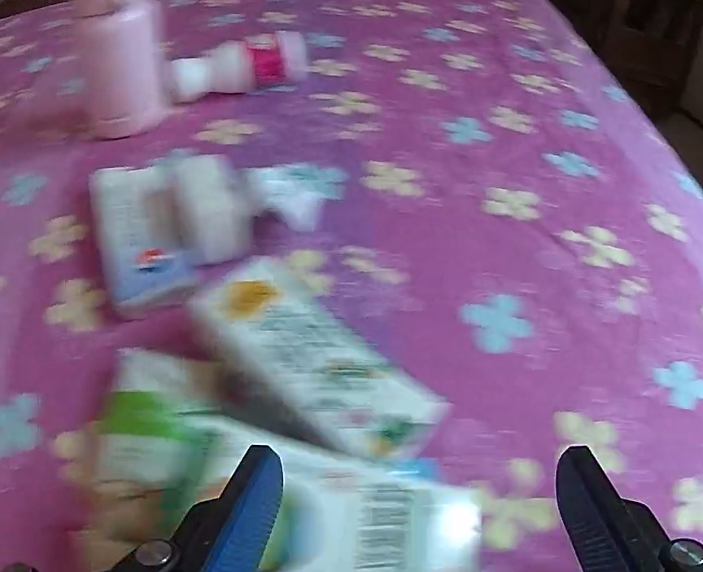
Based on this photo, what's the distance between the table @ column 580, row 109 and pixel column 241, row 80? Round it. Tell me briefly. I'd say 0.34 m.
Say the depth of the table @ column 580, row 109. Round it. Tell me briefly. 0.46 m from the camera.
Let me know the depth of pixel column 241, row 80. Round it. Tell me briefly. Its depth is about 0.40 m.
